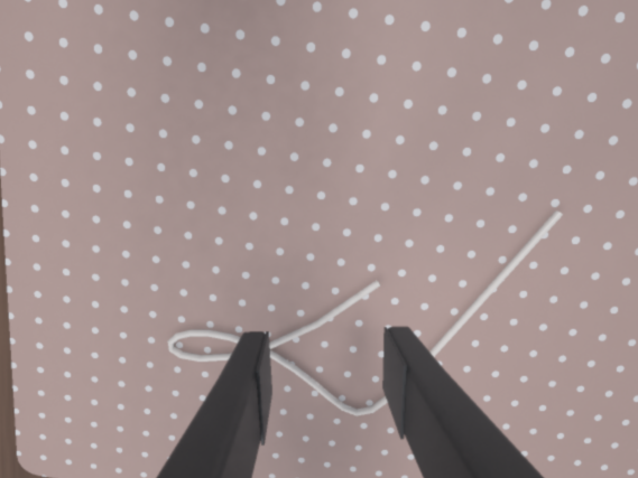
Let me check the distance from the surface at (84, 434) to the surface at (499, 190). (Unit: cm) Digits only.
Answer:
27.9
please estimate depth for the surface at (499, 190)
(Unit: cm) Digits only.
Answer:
15.8
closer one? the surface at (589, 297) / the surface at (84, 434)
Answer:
surface at (589, 297)
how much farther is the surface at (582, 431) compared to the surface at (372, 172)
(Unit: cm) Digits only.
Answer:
2.9
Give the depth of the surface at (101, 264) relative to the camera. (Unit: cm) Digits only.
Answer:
17.2
